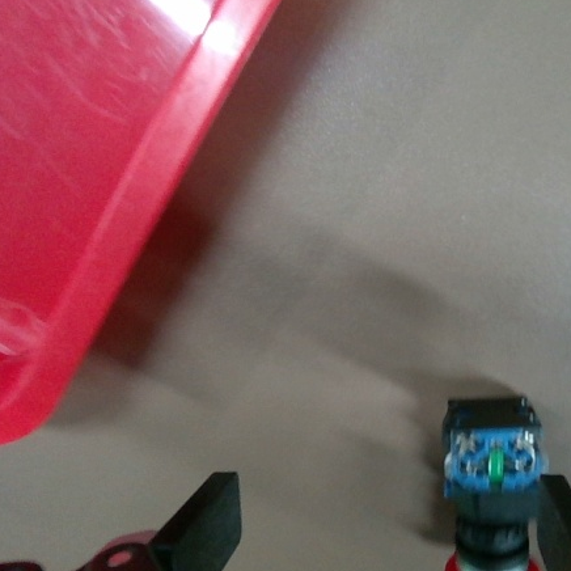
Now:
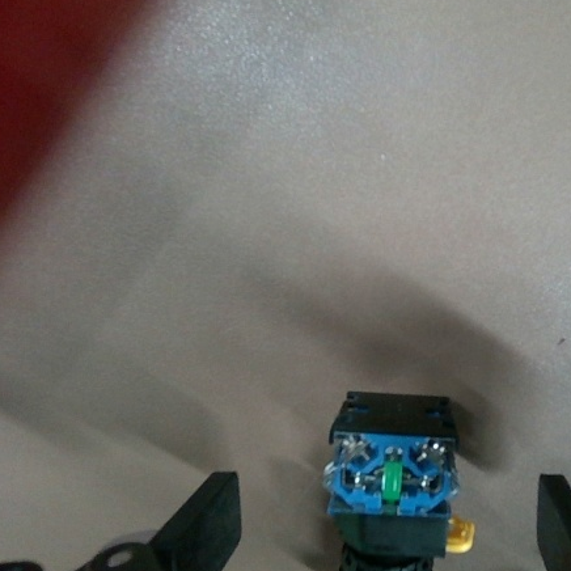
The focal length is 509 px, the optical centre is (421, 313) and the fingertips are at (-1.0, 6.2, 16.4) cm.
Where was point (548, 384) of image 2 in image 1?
out of view
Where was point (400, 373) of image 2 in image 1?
[488, 381]
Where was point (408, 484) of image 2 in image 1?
[508, 468]
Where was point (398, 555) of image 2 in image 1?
[503, 523]
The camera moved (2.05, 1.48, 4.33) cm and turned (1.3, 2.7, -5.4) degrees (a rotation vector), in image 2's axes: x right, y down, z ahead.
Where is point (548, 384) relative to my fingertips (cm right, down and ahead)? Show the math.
Same point in image 1: out of view, so can't triangulate
Depth ≈ 16.2 cm
Right of the camera = (x − centre x) × depth / focal length = (548 − 421) × 16.2 / 509 = 4.0 cm
Down from the camera = (y − centre y) × depth / focal length = (384 − 313) × 16.2 / 509 = 2.3 cm
Offset = (right, down, depth) − fingertips = (4.0, 2.3, 16.2) − (-1.0, 6.2, 16.4) = (5.0, -3.9, -0.2) cm
If I closed now, would that point be between the fingertips? no
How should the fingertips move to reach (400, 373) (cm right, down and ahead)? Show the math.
Same point in image 1: (488, 381)
Lens distortion: small
With the camera's turn undone = (488, 381) rotated by (-1.3, -2.7, 5.4) degrees = (457, 397)
Shift in x = 457 − 400 = 57 px
Pixels from centre = 457 − 421 = 36 px
Depth = (focal length × move right − pixels from centre × move ahead) / shift = (509 × 2.05 − 36 × 4.33) / 57 = (1043.45 − 155.88) / 57 = 887.57 / 57 = 15.6 cm
Right of the camera = (x − centre x) × depth / focal length = (400 − 421) × 15.6 / 509 = -0.6 cm
Down from the camera = (y − centre y) × depth / focal length = (373 − 313) × 15.6 / 509 = 1.8 cm
Offset = (right, down, depth) − fingertips = (-0.6, 1.8, 15.6) − (-1.0, 6.2, 16.4) = (0.4, -4.4, -0.8) cm
If I closed now, would that point be between the fingertips? no
